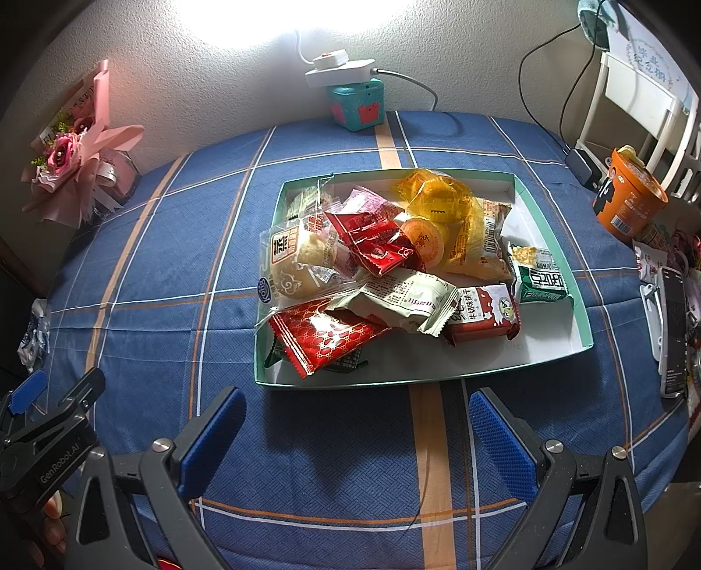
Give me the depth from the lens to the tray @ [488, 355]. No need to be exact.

The tray @ [488, 355] sits 21 centimeters from the camera.

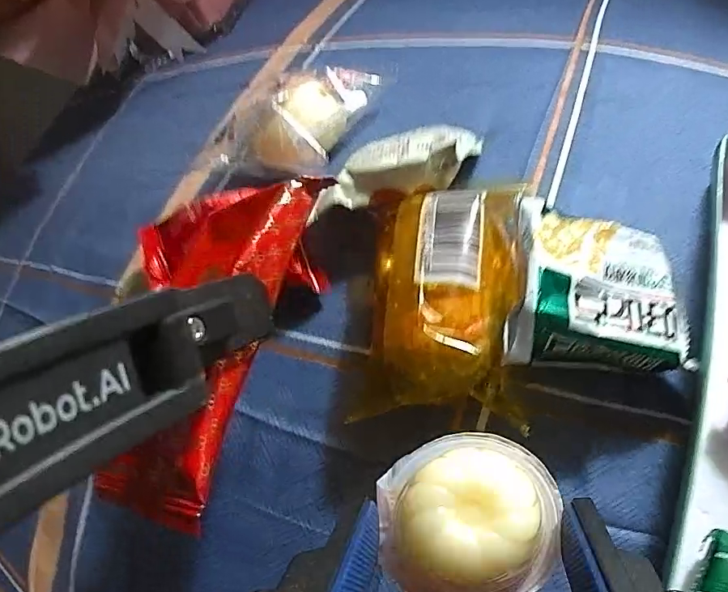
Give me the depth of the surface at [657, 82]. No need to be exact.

The surface at [657, 82] sits 24 centimeters from the camera.

